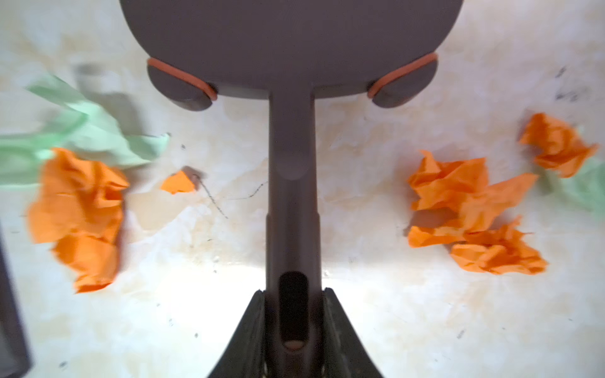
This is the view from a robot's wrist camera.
[request] depth of the point at column 467, row 34
Report lengths in m. Leave out the unit.
[reply] 0.146
[request] Is the point at column 463, row 226 less than 0.3m out from the lens?
[reply] Yes
[request] Does the camera see the point at column 503, row 242 at a greater distance than the point at column 273, row 60?
[reply] Yes
[request] The point at column 67, row 178 is less than 0.049m from camera, true?
[reply] No
[request] What's the depth of the point at column 340, row 266 in this frame? Report lengths in m. Leave out the unit.
[reply] 0.147
[request] Estimate how far from the lens the point at column 83, row 45 is. Report lengths in m. Leave out the unit.
[reply] 0.138
